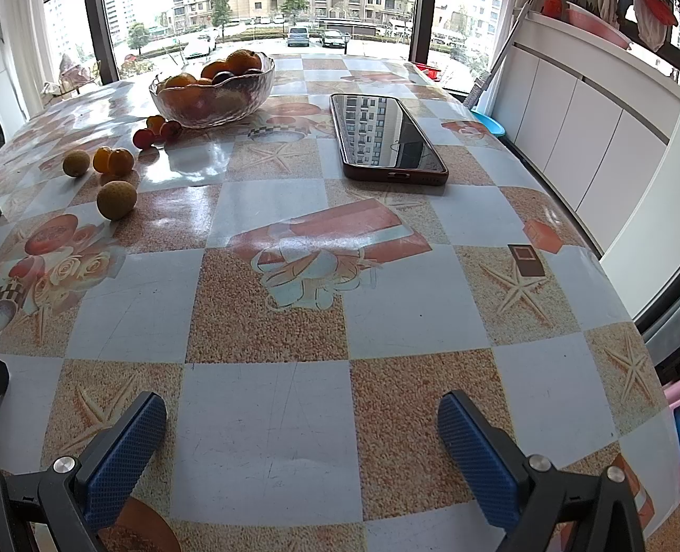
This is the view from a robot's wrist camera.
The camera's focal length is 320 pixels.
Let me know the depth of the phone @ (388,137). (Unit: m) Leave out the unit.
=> 0.229
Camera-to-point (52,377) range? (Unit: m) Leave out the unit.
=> 0.094
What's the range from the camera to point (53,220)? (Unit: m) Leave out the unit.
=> 0.162
